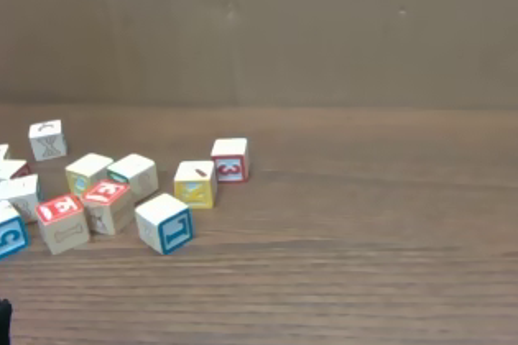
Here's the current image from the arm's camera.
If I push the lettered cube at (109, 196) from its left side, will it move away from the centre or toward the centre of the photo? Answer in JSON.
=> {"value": "toward the centre"}
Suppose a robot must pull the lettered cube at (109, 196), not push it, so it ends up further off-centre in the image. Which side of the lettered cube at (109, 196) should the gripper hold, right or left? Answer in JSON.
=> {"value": "left"}
